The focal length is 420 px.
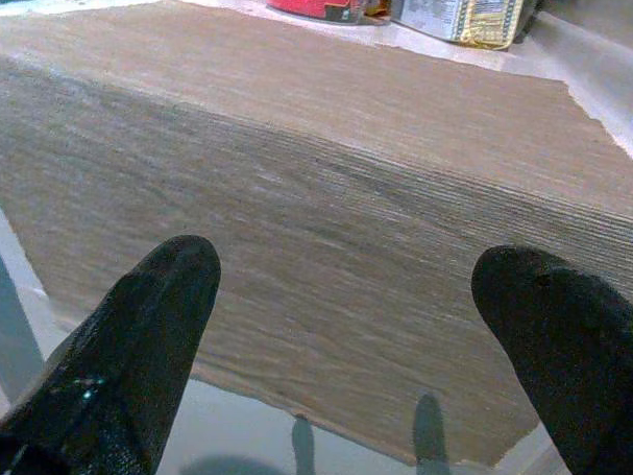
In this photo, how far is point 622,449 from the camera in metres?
0.06

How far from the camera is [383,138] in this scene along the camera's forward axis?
16.1 centimetres

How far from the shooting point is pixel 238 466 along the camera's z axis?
0.34 metres

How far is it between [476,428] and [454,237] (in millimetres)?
116

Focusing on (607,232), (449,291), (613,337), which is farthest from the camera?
(449,291)

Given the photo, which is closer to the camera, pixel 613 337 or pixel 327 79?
pixel 613 337

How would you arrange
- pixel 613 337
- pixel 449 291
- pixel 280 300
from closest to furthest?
1. pixel 613 337
2. pixel 449 291
3. pixel 280 300

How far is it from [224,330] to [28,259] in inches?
5.41

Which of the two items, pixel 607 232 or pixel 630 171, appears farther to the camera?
pixel 630 171

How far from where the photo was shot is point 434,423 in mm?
221

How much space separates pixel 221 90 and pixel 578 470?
169 millimetres

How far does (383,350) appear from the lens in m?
0.20

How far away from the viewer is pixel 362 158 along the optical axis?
15.1 cm

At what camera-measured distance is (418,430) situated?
230mm

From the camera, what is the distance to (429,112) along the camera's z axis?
200mm

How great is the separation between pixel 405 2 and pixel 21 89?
1.352 ft

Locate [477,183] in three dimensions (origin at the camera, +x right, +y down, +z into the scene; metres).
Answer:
(0.055, -0.019, 0.145)

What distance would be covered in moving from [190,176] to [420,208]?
95mm

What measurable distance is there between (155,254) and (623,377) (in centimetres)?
8.1

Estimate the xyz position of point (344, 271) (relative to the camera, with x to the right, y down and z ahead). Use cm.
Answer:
(1.2, 1.5, 17.9)

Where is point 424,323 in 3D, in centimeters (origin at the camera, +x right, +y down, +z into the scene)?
(4.6, 3.7, 18.1)

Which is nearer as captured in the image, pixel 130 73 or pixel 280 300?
pixel 130 73

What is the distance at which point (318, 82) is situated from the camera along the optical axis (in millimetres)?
211
